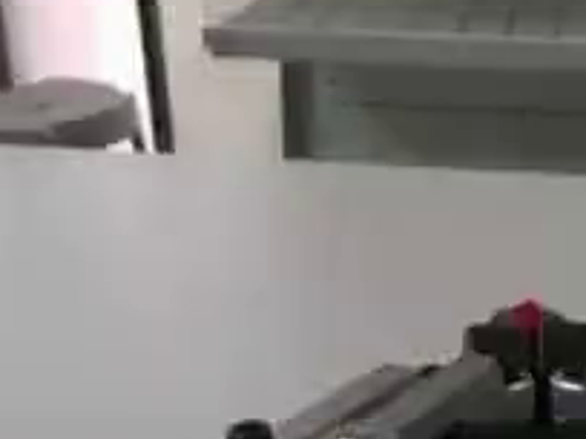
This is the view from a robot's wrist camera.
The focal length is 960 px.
**Estimate the camera's range to pixel x=484, y=139. In feet, please. Round it. Reply in plain English.**
Roughly 5 ft from the viewpoint.

**What's the depth to pixel x=58, y=187? In feet, please. Round it. Reply in plain English.**
I'd say 2 ft.

**Tell me how far it is between pixel x=394, y=81 and pixel x=41, y=136. In feet, please. Round it. Reply in plain English.**
Best guess: 2 ft.

**Estimate the distance between the camera and pixel x=84, y=38. In feet, please. Round it. Reply in plain English.**
I'd estimate 6 ft.

